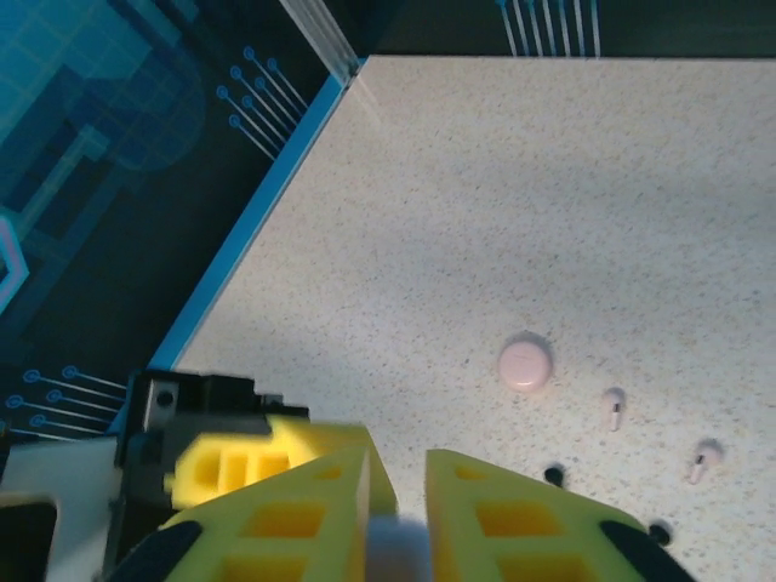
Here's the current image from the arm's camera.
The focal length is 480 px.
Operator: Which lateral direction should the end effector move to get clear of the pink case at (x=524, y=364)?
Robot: left
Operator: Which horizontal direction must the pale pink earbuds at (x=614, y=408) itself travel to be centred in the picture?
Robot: left
